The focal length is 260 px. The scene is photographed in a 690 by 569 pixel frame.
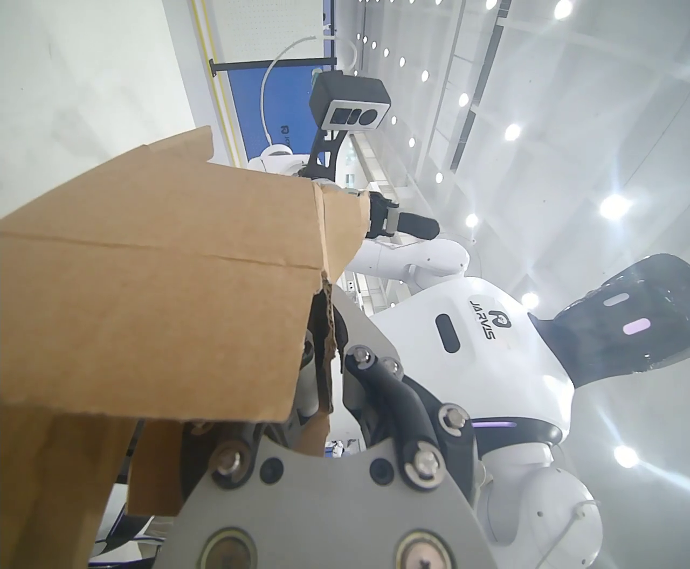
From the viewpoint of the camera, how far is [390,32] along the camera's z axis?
18.435ft

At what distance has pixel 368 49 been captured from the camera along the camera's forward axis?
19.660 feet

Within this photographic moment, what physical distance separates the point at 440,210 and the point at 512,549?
6.031m

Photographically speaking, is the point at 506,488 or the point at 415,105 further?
the point at 415,105

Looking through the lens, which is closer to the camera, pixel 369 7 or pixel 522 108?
pixel 522 108

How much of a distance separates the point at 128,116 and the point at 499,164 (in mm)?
5260

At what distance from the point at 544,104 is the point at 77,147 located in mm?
5148

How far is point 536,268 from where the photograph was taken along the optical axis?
3847 millimetres

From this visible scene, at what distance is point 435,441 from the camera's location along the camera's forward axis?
6.3 centimetres

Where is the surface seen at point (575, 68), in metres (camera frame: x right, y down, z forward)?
(3.134, -2.813, 2.885)

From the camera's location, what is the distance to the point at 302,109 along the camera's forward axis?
2.658m

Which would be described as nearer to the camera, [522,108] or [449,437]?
[449,437]

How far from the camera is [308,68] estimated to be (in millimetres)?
2391

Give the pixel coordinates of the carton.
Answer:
[162, 297]

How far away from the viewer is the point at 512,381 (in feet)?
1.124

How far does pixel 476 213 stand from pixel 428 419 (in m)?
5.479

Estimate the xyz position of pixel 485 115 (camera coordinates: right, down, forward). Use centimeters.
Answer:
(263.9, -296.1, 418.6)

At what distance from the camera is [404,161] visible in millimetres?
6335
